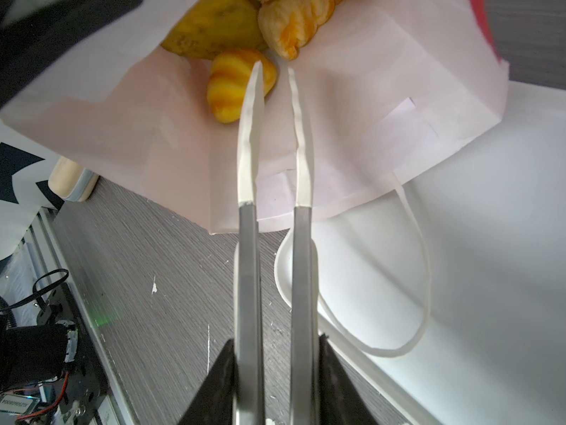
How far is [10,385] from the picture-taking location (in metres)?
0.253

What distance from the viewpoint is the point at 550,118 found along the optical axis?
16.5cm

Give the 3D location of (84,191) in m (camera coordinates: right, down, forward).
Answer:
(-0.337, -0.034, 0.395)

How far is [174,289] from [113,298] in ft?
0.374

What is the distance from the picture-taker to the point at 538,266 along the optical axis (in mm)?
151

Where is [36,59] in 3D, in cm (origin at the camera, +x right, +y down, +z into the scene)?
(-9.0, -5.3, 8.6)

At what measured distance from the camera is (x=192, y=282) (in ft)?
0.874

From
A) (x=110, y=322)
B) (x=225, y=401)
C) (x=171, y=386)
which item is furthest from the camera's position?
(x=110, y=322)

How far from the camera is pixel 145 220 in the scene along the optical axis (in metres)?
0.331

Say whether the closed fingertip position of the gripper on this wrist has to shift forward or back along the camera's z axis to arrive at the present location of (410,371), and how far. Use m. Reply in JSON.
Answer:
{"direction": "forward", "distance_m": 0.070}

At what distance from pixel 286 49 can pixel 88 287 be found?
40.1cm

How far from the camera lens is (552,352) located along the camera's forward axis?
0.139 m

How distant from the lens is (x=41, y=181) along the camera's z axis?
18.34 inches

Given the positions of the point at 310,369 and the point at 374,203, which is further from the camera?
the point at 374,203

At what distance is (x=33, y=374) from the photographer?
0.271 metres

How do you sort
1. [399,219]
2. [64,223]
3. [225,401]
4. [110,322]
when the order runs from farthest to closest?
1. [64,223]
2. [110,322]
3. [399,219]
4. [225,401]

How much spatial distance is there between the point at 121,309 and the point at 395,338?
32.1 centimetres

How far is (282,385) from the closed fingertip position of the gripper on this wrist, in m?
0.134

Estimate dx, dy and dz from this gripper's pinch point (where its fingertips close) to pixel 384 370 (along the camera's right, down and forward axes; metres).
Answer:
(0.075, 0.054, 0.076)

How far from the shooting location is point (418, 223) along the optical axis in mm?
183

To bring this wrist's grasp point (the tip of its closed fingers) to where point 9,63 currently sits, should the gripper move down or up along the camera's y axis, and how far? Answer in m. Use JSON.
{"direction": "up", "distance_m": 0.101}

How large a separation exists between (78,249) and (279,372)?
1.276 feet

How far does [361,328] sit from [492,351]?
7.8 cm

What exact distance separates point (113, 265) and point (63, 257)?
0.485ft

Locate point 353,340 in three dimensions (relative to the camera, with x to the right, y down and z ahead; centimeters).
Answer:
(5.4, 9.2, 18.3)

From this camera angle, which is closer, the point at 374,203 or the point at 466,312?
the point at 466,312

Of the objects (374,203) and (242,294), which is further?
(374,203)
